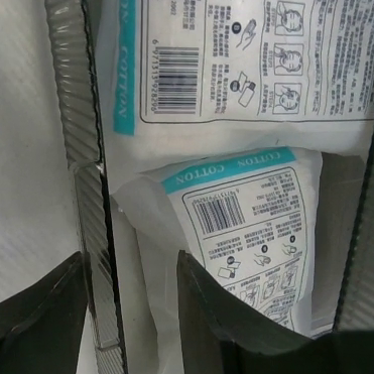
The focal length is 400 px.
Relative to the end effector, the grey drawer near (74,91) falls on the left.
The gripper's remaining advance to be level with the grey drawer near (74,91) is 3.9 centimetres.
